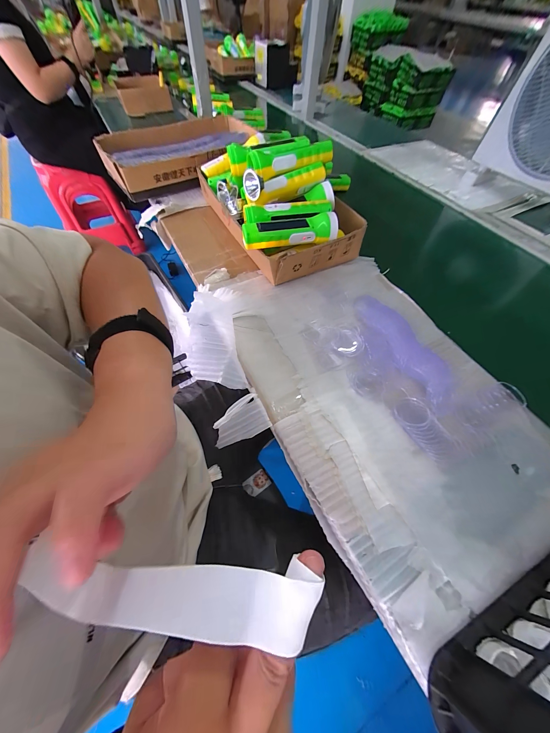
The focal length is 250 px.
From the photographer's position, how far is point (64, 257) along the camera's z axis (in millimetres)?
237

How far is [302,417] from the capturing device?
34.6 centimetres

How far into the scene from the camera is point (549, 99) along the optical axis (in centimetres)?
58.3

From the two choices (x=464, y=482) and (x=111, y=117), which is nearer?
(x=464, y=482)

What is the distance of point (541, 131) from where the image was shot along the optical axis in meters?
0.608

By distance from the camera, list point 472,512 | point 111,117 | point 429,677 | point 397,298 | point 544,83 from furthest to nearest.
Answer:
point 111,117
point 544,83
point 397,298
point 472,512
point 429,677

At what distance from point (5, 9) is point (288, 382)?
1.490m

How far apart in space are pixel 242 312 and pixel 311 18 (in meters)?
1.294

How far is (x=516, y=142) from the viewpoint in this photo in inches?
25.80

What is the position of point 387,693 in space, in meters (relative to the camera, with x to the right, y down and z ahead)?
(0.314, 0.912, 0.696)

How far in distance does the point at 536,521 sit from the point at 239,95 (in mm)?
1888

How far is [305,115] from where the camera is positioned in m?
1.063

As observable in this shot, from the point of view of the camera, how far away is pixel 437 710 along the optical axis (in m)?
0.211

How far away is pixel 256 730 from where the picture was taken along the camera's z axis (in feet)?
0.342

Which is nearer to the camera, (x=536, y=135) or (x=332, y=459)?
(x=332, y=459)

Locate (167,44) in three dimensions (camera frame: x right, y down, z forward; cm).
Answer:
(-64.5, -193.8, 150.2)

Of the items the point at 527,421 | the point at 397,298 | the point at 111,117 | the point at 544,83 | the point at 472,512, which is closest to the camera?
the point at 472,512

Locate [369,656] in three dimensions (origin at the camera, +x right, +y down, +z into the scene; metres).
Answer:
(0.286, 0.878, 0.757)

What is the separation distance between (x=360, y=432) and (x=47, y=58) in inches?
66.74

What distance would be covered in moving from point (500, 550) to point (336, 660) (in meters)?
0.877

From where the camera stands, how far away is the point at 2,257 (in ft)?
0.652

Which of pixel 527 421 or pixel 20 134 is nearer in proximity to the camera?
pixel 527 421

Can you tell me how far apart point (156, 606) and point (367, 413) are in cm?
30.6
